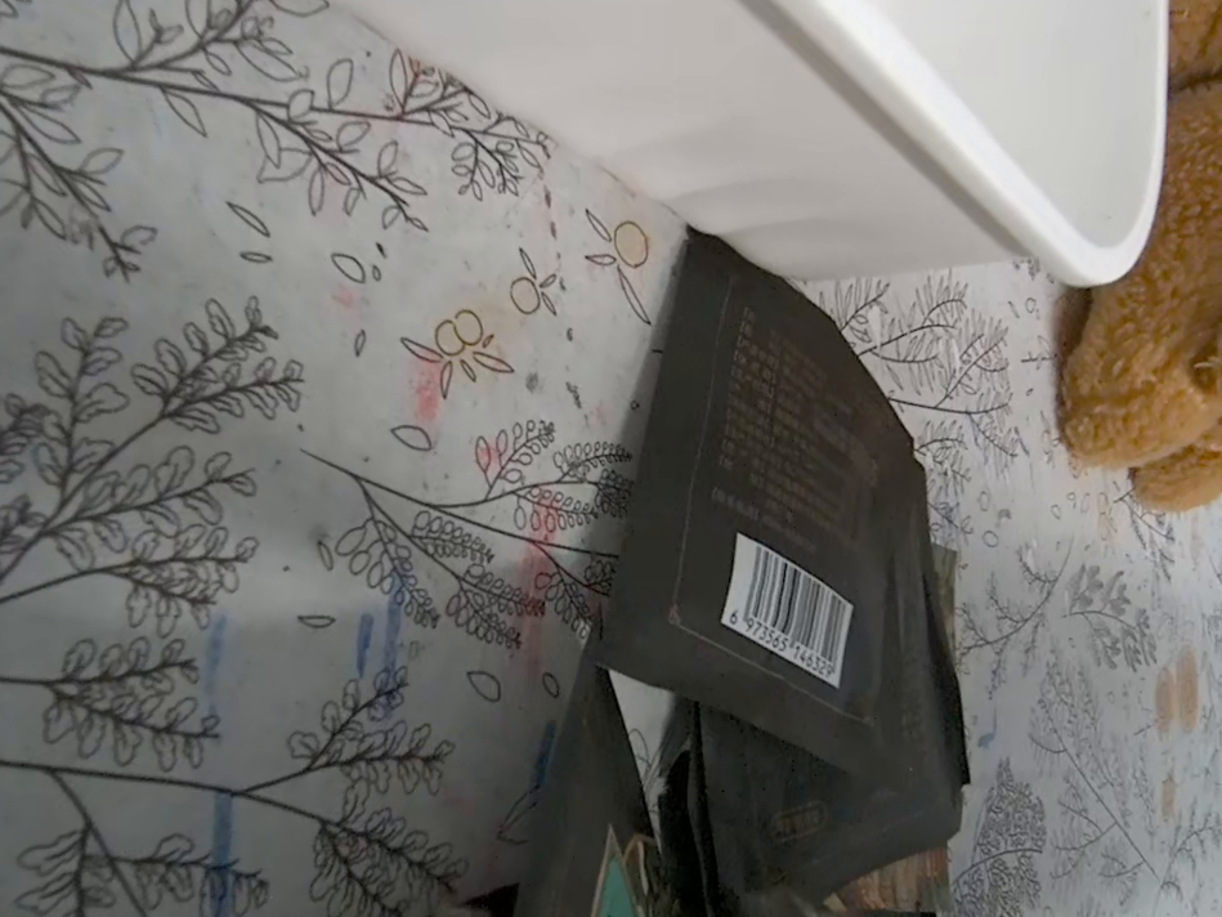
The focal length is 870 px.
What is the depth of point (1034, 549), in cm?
29.4
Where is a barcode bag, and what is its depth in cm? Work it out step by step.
Position in the image: (766, 589)
Opposite edges: (754, 727), (837, 327)
Apparent size = √((837 − 754)² + (727 − 327)²) = 409 px
Actual size ≈ 8.3 cm
Depth = focal length × actual size / apparent size = 870 × 8.3 / 409 = 17.7 cm
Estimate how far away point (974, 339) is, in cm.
26.5
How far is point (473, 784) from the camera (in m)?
0.13
